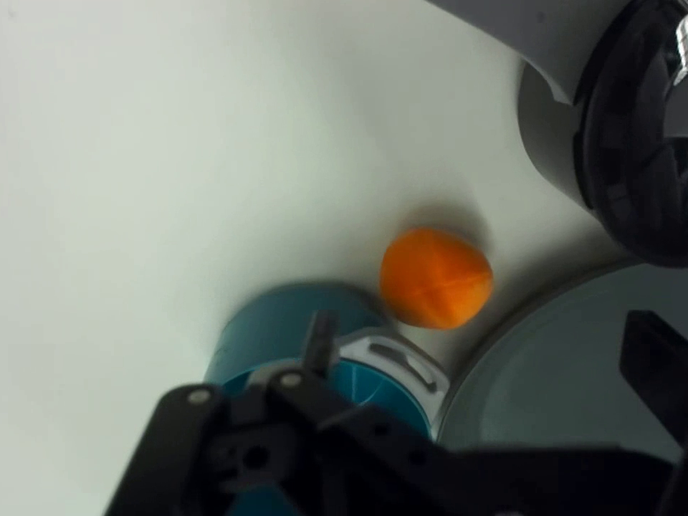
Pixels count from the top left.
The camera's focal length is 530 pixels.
1. Depth to the spot at (535, 239), please. Measure in inches. Roughly is fine. Digits only.
12
2. What distance separates the spot at (502, 399) from the camera? Measure in inches. Roughly is fine. Digits only.
13
3. How far does the camera sit from the spot at (48, 403)? Measure in inches. Roughly is fine. Digits only.
13
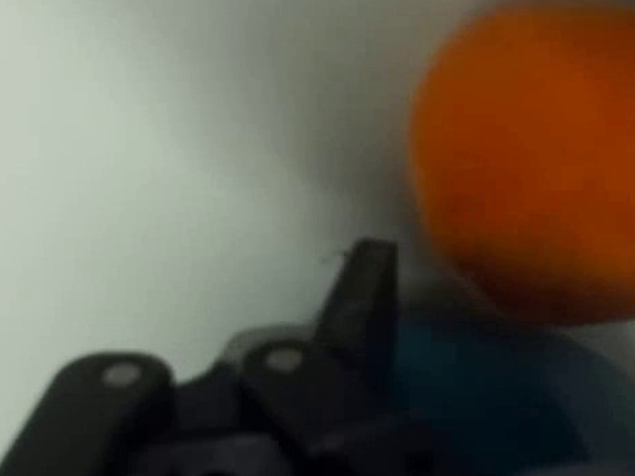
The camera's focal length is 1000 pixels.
4. Depth to the spot at (27, 21), please. Measure in inches. Roughly is fine. Digits only.
7
5. What distance separates the spot at (264, 157) from the camera? Measure in inches. Roughly is fine. Digits only.
7
6. How far does the camera sit from the spot at (473, 85)? Measure in inches. Roughly is fine. Digits only.
6
